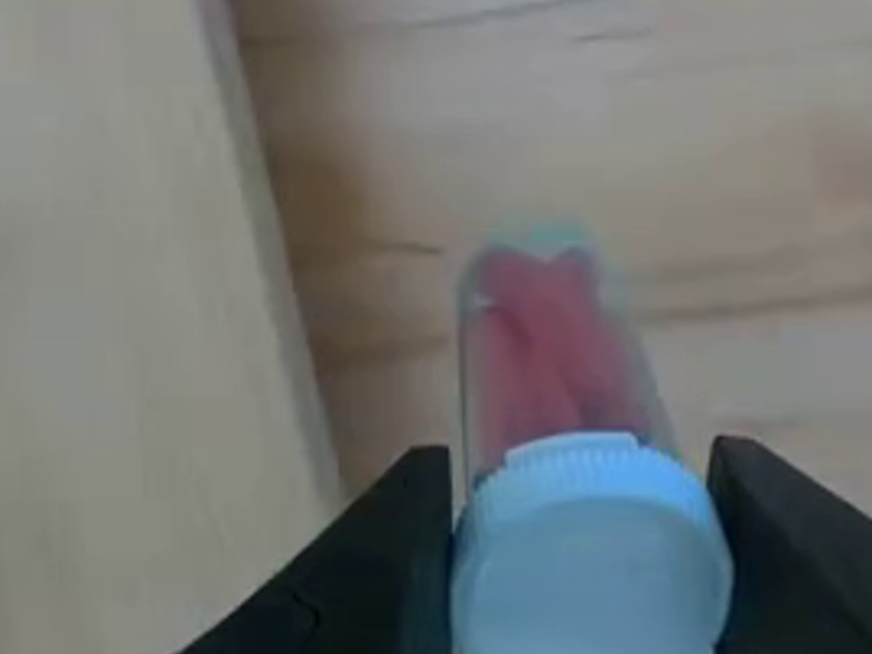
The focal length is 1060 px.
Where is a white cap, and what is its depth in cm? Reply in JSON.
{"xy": [590, 587], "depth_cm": 8.9}
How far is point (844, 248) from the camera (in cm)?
22.1
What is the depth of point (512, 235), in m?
0.24
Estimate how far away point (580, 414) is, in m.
0.10
